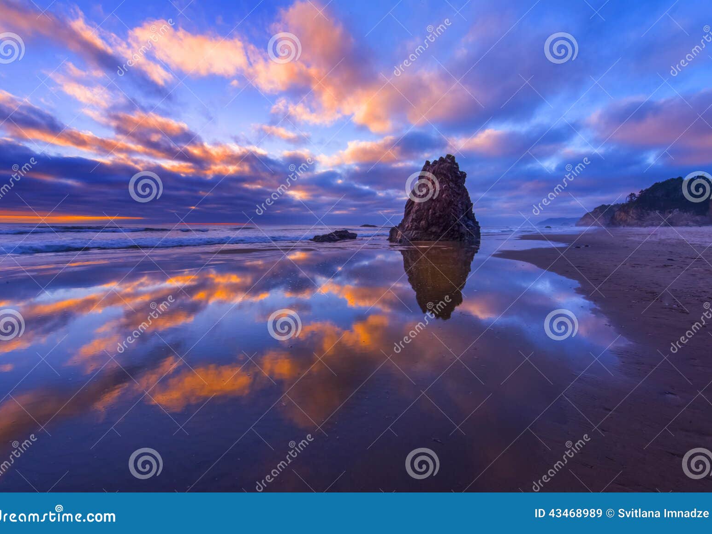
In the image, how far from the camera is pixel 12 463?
10.9 feet

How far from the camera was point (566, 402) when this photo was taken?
433cm

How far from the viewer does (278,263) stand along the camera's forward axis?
19.1m

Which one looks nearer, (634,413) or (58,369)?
(634,413)

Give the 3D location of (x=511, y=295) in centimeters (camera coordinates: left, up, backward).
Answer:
(-594, -111, -1048)

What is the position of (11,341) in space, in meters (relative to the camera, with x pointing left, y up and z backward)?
(8.53, -1.84, -6.63)

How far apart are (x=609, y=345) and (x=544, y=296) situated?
4.44 m

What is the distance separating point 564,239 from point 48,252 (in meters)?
71.8

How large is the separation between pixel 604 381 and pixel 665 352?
2.37m

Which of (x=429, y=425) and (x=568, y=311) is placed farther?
(x=568, y=311)

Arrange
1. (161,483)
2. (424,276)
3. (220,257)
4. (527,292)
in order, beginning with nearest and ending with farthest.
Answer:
1. (161,483)
2. (527,292)
3. (424,276)
4. (220,257)

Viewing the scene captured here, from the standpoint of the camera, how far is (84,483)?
3.07 metres

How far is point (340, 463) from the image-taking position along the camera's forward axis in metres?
3.22

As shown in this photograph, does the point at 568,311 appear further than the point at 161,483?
Yes

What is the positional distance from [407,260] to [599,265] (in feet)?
39.9

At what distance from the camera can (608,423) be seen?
3.84 metres

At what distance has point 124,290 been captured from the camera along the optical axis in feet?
36.5

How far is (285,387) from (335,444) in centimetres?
162

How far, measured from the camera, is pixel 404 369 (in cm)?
537

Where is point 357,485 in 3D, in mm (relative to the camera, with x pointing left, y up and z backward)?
(-9, -2433, -3019)

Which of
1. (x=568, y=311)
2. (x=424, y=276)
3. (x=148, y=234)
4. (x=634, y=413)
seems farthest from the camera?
(x=148, y=234)

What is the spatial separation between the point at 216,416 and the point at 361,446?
87.3 inches

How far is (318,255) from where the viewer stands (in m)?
23.9
